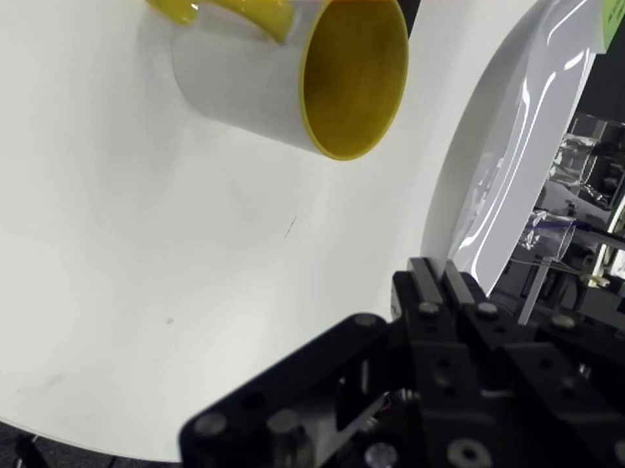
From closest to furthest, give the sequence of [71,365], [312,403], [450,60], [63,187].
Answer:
[312,403] < [63,187] < [71,365] < [450,60]

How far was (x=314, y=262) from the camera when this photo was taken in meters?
0.41

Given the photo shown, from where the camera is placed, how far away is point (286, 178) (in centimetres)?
35.2

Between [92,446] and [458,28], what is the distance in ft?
1.52

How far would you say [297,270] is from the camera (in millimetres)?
399

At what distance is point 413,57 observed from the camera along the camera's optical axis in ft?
1.38

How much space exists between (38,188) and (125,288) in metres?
0.08

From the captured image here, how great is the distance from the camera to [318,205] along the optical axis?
390mm

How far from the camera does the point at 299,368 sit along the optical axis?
0.10 m

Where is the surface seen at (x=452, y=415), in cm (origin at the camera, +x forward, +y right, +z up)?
(8.1, 2.4, -3.2)

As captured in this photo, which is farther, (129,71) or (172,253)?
(172,253)

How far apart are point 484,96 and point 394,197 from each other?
12.55 inches

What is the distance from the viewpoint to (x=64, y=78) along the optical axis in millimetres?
223

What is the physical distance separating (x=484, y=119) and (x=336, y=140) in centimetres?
11.2

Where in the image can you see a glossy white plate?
(520, 150)

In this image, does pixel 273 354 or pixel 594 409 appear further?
pixel 273 354

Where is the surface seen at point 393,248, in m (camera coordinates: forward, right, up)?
(0.514, 0.089, -0.016)

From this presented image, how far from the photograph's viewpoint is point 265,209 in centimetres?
34.6
